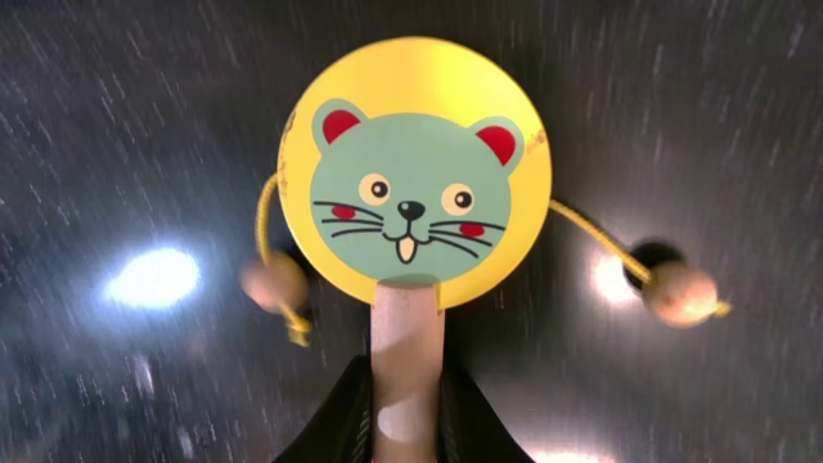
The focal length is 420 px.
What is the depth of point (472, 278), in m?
0.075
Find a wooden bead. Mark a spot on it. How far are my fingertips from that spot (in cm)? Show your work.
Where the fingertips would meet: pixel (410, 364), depth ~ 9.9 cm
Wooden bead: pixel (682, 288), depth ~ 7.8 cm
Forward = object depth - fingertip depth = 7.8 - 9.9 = -2.1 cm
Right of the fingertips ~ 5.1 cm
Down from the fingertips ~ -2.1 cm
Total distance = sqrt(forward**2 + right**2 + down**2) = sqrt((-2.1)**2 + 5.1**2 + (-2.1)**2) = 5.9 cm
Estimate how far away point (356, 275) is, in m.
0.077
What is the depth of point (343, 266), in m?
0.077
